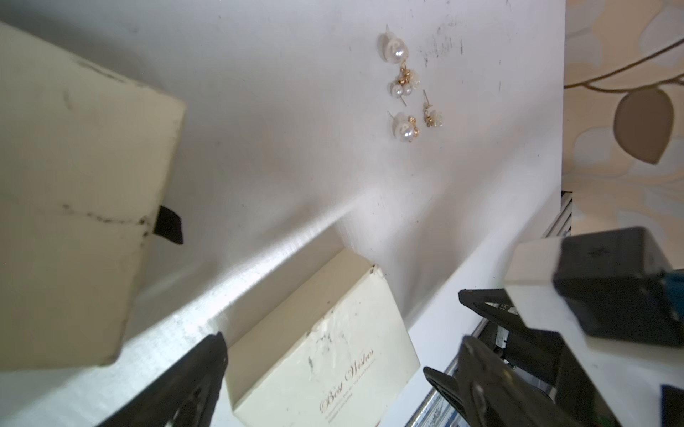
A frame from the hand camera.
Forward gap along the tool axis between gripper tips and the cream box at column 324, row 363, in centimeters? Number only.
1.2
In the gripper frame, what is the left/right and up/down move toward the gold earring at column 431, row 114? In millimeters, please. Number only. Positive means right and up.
[+70, +67]
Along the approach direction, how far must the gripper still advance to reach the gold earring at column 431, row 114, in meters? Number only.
0.133
